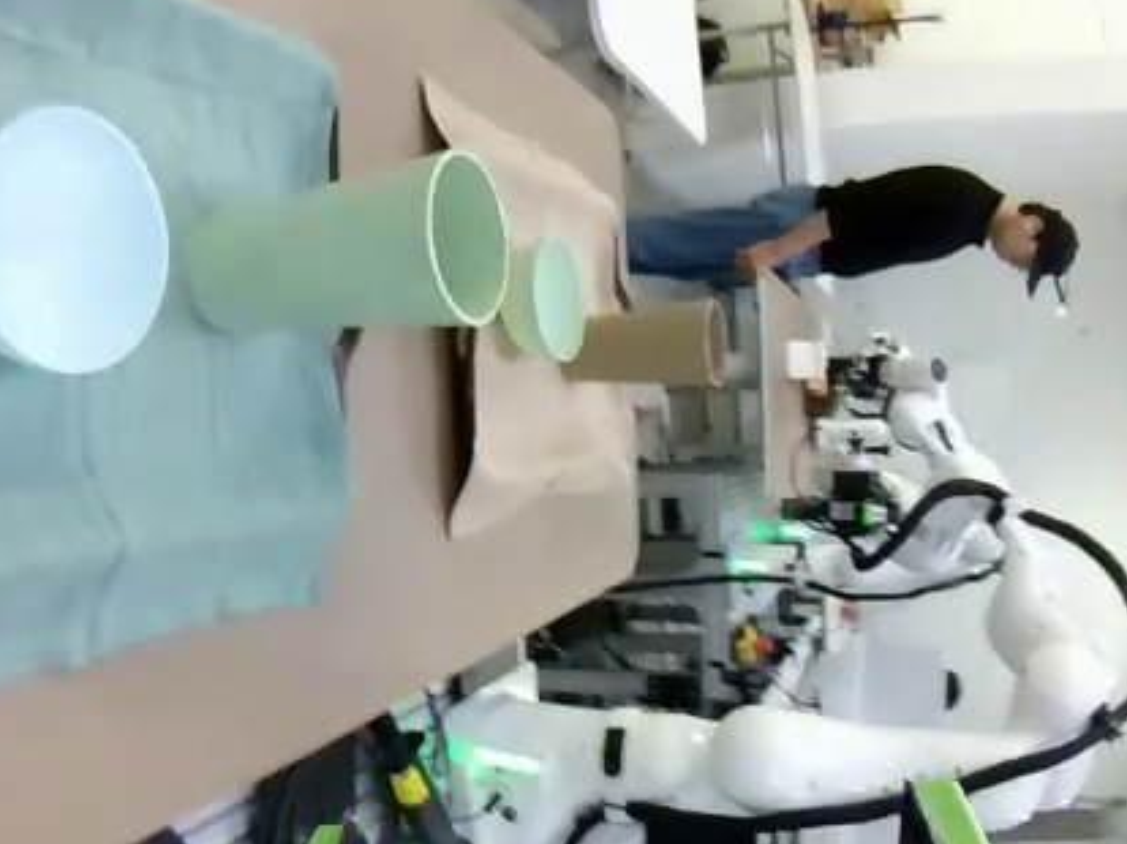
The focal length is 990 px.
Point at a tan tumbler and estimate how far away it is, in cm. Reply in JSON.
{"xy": [671, 344], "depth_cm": 100.4}
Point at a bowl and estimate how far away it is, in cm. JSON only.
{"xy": [53, 230], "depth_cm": 39.5}
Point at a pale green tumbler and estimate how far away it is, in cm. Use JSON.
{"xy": [398, 249], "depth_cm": 44.8}
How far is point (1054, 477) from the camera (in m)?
4.487
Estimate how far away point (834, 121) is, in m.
4.250
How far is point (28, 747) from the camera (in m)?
0.448
